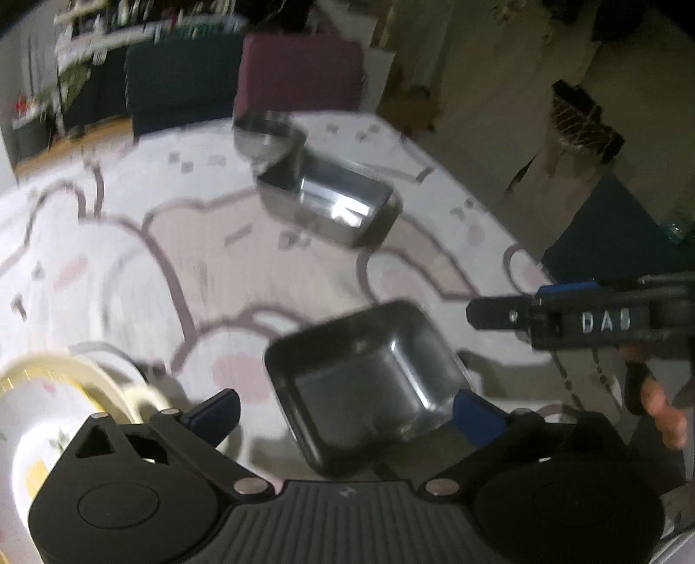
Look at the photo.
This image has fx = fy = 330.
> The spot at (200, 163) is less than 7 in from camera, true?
no
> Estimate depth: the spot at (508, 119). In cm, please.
That's 189.7 cm.
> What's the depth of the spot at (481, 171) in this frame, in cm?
The spot at (481, 171) sits about 227.4 cm away.
